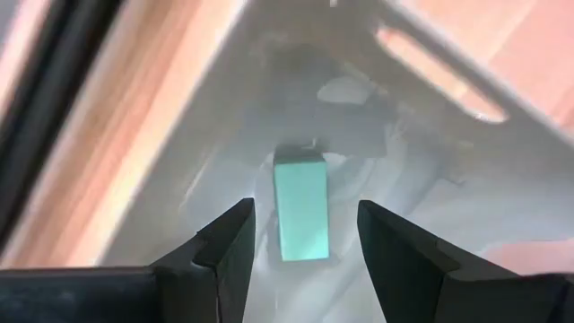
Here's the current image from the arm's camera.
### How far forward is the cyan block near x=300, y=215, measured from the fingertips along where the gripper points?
~2.1 inches.

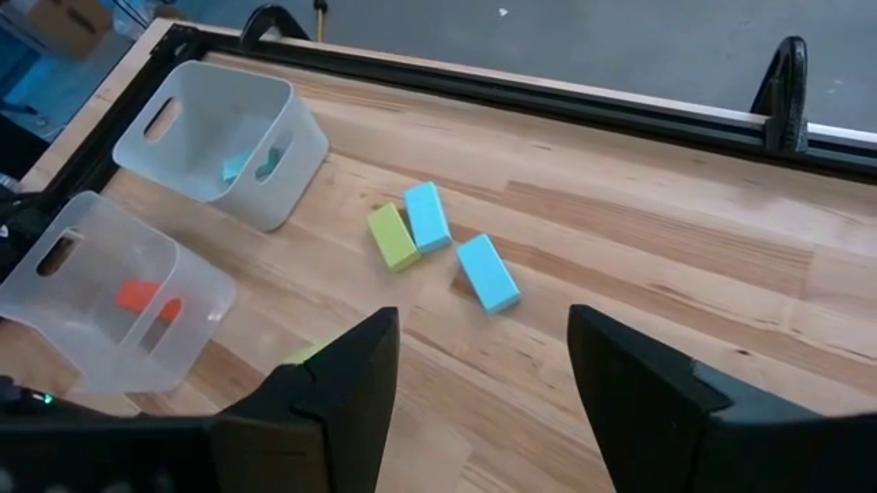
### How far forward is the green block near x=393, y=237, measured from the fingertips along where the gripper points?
~10.9 inches.

